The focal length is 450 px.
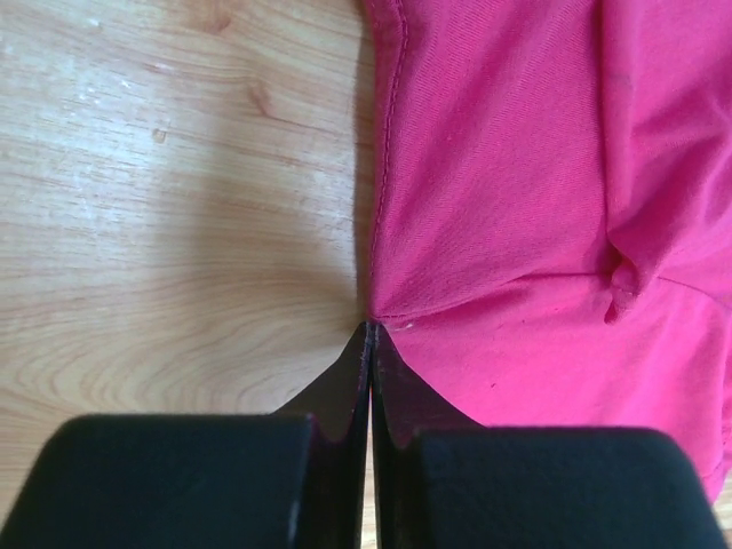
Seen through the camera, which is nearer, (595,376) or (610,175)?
(610,175)

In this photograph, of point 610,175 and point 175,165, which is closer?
point 175,165

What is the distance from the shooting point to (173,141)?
0.111 meters

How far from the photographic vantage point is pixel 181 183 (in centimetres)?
11.5

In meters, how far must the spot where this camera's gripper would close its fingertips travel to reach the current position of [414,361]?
0.021

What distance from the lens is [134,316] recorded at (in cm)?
12.5

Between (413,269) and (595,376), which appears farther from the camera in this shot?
(595,376)

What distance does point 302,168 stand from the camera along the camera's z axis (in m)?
0.123

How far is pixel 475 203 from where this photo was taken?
0.141 m

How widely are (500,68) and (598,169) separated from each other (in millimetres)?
53

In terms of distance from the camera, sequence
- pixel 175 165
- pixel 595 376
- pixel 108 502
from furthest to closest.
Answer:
1. pixel 595 376
2. pixel 175 165
3. pixel 108 502

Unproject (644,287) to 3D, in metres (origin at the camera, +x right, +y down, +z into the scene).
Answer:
(0.100, 0.004, 0.164)

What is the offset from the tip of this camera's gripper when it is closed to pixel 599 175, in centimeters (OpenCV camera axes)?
(7.9, -5.6, 0.3)

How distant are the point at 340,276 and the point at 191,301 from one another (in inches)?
1.75

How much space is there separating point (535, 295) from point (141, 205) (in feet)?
0.426

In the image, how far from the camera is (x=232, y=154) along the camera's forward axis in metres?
0.116

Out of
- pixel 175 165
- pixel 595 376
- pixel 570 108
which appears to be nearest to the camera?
pixel 175 165

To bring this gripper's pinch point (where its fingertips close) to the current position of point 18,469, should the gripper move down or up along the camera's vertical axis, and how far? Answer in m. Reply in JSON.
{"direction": "down", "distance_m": 0.037}

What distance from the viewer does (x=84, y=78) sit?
100mm

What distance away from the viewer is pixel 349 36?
0.372 ft

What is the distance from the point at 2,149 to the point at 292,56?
0.230ft

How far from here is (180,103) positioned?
0.108 metres

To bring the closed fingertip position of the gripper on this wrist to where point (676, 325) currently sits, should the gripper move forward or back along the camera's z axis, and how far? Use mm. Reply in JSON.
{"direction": "forward", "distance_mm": 47}

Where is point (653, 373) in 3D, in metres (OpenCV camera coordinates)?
(0.131, 0.045, 0.207)

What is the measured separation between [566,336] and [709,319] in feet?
0.275

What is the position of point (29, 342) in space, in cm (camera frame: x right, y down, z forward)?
(-9.3, 1.8, 11.9)
